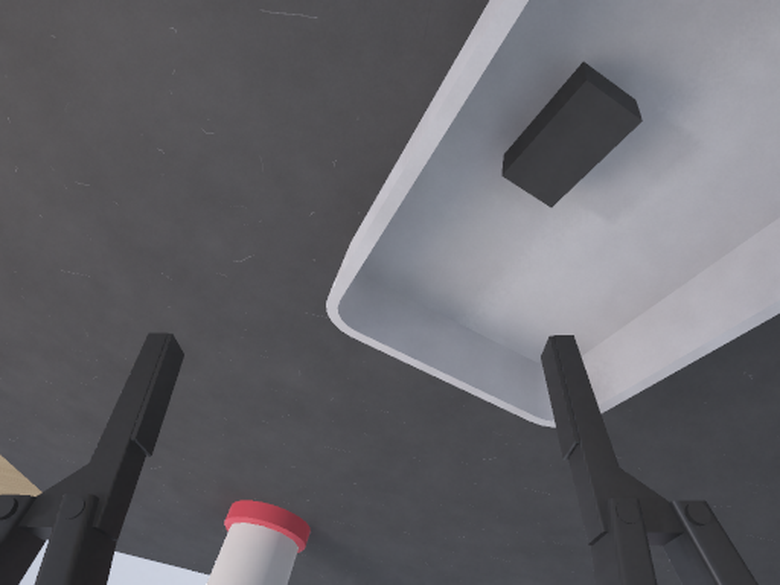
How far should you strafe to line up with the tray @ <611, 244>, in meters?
Estimate: 0.100 m to the right.
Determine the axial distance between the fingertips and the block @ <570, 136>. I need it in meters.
It's 0.065 m.
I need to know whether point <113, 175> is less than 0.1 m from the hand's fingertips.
no
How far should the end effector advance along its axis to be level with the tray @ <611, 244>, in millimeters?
69 mm more.
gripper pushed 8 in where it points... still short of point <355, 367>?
no
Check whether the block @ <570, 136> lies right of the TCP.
yes
